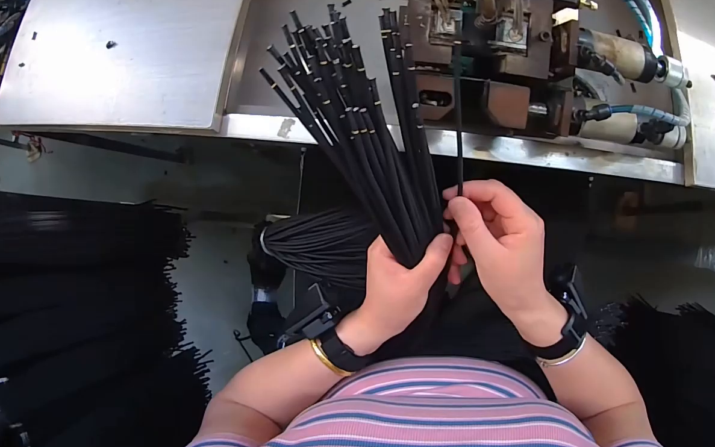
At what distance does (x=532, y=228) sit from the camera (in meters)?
0.267

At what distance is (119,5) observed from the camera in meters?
0.350

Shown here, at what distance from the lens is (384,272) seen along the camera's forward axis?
1.044 feet

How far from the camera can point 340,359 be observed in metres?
0.349

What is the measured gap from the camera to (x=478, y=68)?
32.6 centimetres

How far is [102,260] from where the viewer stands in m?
0.543

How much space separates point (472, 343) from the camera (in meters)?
0.457

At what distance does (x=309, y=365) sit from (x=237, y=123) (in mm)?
262

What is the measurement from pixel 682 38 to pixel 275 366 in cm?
61.6

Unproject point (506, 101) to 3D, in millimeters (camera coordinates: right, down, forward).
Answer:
(114, -92, 255)

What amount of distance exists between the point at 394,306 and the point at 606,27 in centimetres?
47.9

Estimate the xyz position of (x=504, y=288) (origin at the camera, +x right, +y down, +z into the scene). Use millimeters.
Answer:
(118, 55, 282)

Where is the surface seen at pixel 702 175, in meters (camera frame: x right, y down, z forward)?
(0.381, -0.040, 0.274)

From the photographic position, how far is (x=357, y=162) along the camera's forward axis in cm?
24.6

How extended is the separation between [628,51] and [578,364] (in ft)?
0.969

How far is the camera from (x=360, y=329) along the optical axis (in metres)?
0.337

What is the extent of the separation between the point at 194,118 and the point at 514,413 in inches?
15.09

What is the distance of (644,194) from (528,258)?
0.836 meters
